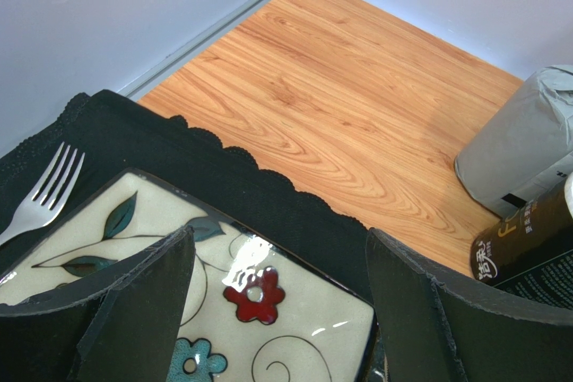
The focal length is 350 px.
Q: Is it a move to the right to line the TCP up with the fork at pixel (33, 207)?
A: No.
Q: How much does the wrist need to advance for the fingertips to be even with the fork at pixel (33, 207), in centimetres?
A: I'd say 6.3 cm.
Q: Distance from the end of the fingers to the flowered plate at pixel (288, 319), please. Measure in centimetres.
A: 9.6 cm away.
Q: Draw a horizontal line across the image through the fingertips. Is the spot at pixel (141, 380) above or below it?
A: The spot at pixel (141, 380) appears below the fingertips in the image.
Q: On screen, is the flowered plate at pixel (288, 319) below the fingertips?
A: Yes.
